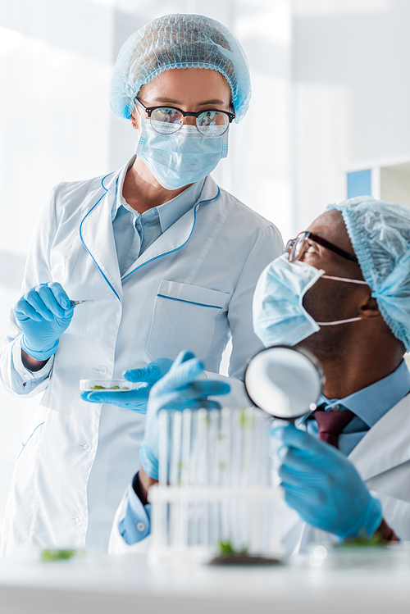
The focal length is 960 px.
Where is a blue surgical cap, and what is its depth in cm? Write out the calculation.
Position in the image: (179, 54)
Edges: (116, 64), (243, 52)
Size in the image = √((243 - 116)² + (64 - 52)²) = 128 px
Physical size ≈ 22.2 cm
Depth = focal length × physical size / size in the image = 960 × 22.2 / 128 = 166.5 cm
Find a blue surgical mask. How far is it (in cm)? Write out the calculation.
Position in the image: (288, 302)
Edges: (267, 347), (306, 262)
Size in the image = √((306 - 267)² + (347 - 262)²) = 94 px
Physical size ≈ 13.7 cm
Depth = focal length × physical size / size in the image = 960 × 13.7 / 94 = 139.9 cm
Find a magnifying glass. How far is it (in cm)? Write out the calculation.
Position in the image: (284, 381)
Edges: (245, 373), (321, 388)
Size in the image = √((321 - 245)² + (388 - 373)²) = 77 px
Physical size ≈ 9.2 cm
Depth = focal length × physical size / size in the image = 960 × 9.2 / 77 = 114.7 cm
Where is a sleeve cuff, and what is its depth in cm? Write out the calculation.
Position in the image: (134, 519)
Edges: (131, 484), (134, 543)
Size in the image = √((134 - 131)² + (543 - 484)²) = 59 px
Physical size ≈ 7.6 cm
Depth = focal length × physical size / size in the image = 960 × 7.6 / 59 = 123.7 cm
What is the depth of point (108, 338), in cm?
158.1
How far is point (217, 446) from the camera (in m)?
1.06
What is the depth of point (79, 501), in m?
1.52
